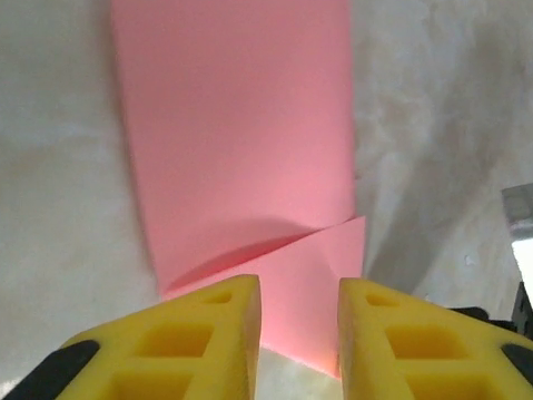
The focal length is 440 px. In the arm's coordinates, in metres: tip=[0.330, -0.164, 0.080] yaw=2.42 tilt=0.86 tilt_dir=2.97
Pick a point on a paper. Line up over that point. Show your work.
Paper: pixel (235, 67)
Going straight down, the gripper lands at: (153, 236)
Gap right in the image ≈ 0.031 m
Gap up in the image ≈ 0.056 m
Image right, in the arm's axes = (cos(yaw), sin(yaw)) = (cos(2.42), sin(2.42)) = (-0.751, 0.661)
Image up, in the arm's axes = (-sin(yaw), cos(yaw)) = (-0.661, -0.751)
Move = gap right · image right + gap up · image up = 0.031 · (-0.751, 0.661) + 0.056 · (-0.661, -0.751) = (-0.060, -0.022) m
Target = tip + move = (0.330, -0.164) + (-0.060, -0.022) = (0.270, -0.186) m
Length of the move = √((-0.060)² + (-0.022)²) = 0.064 m
Already lined up (within 0.02 m)? 0.064 ≥ 0.02, so no
